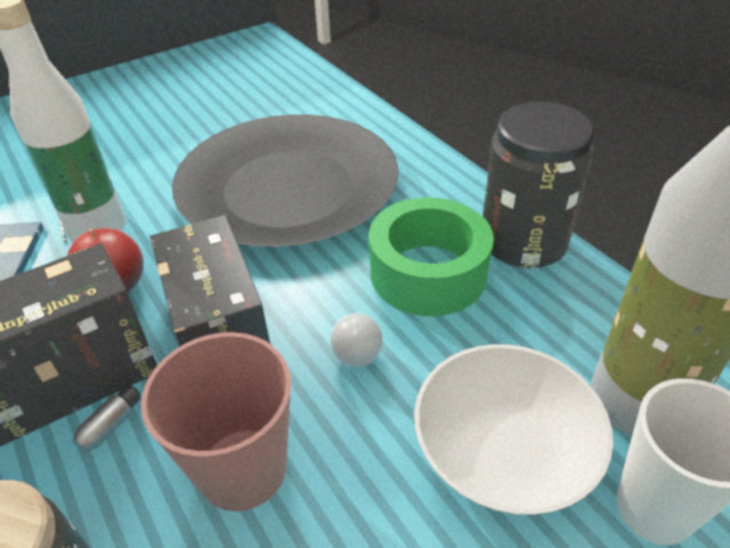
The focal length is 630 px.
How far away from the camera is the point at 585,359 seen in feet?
1.690

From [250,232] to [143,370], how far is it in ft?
0.597

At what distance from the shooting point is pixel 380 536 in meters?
0.415

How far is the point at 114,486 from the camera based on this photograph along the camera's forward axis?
17.53 inches

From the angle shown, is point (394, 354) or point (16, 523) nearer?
point (16, 523)

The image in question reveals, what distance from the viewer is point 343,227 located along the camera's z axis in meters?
0.610

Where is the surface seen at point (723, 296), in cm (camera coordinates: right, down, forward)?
(20.3, 1.3, 35.5)

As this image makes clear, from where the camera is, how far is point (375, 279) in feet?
1.854

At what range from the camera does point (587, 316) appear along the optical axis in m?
0.548

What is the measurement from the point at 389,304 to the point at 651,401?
0.245 meters

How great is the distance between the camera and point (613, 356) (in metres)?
0.444

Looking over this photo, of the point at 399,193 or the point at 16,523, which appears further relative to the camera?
the point at 399,193

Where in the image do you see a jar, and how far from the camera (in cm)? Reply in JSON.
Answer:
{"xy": [536, 182], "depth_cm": 51.9}

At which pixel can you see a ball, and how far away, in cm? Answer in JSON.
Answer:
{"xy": [356, 339], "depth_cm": 48.7}

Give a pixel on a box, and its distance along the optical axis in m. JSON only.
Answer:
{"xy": [208, 282], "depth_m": 0.489}

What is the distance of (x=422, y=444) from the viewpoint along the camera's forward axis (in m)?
0.426

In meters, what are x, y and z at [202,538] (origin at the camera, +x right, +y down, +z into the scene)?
(-0.108, 0.176, 0.417)

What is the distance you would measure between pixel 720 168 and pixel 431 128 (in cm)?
218.8

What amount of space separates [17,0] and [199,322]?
11.71 inches

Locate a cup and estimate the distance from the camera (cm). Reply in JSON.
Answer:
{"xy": [224, 412], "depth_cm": 45.4}

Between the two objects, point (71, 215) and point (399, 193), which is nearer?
point (71, 215)
